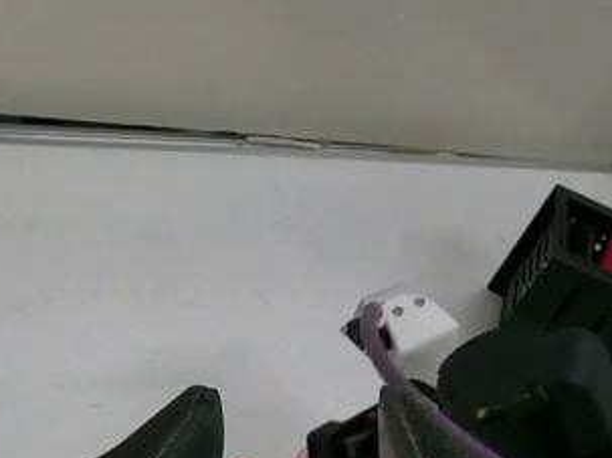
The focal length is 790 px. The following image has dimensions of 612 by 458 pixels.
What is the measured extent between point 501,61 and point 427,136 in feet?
0.369

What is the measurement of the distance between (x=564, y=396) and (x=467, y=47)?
1.935 feet

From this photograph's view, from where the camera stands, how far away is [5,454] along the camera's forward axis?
47.6 cm

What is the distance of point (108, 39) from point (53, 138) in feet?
0.322

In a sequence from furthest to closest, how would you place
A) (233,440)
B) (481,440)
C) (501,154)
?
(501,154), (233,440), (481,440)

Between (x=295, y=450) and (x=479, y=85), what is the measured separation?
49.8 cm

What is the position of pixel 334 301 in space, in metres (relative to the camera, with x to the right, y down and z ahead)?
(0.024, 0.062, 0.668)

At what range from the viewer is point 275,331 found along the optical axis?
62.2cm

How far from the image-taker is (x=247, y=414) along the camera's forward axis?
55.5 centimetres

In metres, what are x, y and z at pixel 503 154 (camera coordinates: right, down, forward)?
(0.241, -0.089, 0.968)

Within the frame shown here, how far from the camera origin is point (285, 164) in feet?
2.589

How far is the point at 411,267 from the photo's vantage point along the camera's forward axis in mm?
731

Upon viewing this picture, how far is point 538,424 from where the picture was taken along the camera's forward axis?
0.316 metres

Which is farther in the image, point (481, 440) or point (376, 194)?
point (376, 194)

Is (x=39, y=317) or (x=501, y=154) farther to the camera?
(x=501, y=154)

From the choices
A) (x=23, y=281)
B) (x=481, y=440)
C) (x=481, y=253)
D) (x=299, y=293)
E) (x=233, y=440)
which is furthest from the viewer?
(x=481, y=253)

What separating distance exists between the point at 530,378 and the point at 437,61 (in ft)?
1.875

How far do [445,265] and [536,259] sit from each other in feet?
0.426

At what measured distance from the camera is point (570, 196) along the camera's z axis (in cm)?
65.2

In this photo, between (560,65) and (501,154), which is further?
(501,154)

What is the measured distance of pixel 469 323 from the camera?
699 millimetres

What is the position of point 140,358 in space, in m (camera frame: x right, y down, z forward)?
(-0.118, 0.093, 0.563)

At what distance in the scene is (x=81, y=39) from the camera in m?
0.695
